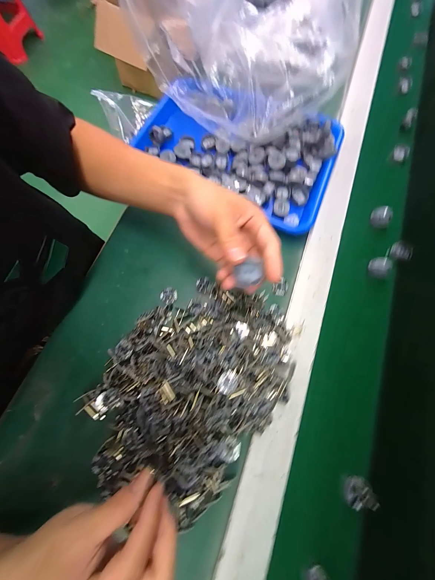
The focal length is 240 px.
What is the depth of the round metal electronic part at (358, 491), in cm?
27.8
